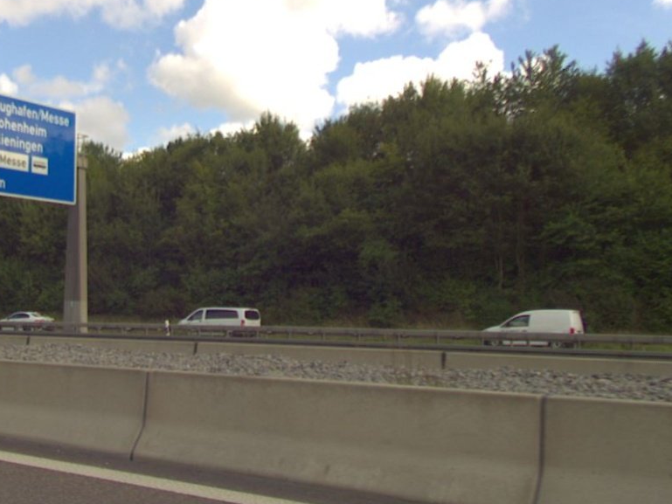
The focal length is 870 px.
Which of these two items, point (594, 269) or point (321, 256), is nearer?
point (594, 269)

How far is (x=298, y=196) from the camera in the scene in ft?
206

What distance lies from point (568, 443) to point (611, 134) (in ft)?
186

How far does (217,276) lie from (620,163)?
85.5 ft

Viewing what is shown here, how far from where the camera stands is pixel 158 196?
2648 inches

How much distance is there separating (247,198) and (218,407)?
196ft

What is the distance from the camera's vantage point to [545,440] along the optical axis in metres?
6.15

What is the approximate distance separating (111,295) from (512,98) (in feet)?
104

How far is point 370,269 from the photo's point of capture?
54915 millimetres

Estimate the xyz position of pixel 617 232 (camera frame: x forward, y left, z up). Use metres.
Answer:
(51.99, -14.81, 0.97)

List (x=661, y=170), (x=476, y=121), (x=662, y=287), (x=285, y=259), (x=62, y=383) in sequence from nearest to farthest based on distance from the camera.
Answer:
(x=62, y=383) → (x=662, y=287) → (x=661, y=170) → (x=285, y=259) → (x=476, y=121)

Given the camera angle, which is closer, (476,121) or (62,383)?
(62,383)

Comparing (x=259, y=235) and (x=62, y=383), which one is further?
(x=259, y=235)

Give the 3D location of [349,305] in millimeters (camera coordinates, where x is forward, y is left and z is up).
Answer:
(55412, -635, -3234)

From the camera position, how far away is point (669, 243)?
47767 mm

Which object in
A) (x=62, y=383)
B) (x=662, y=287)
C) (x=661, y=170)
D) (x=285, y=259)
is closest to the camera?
(x=62, y=383)

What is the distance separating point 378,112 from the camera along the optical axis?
69.3 metres

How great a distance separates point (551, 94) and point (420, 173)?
14.0 meters

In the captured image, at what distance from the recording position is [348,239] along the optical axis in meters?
55.6

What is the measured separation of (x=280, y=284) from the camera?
58878 mm

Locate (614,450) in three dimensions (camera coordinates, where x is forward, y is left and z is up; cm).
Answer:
(592, -169, -121)

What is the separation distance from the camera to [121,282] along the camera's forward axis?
66.7m

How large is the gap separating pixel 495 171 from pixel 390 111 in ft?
63.3
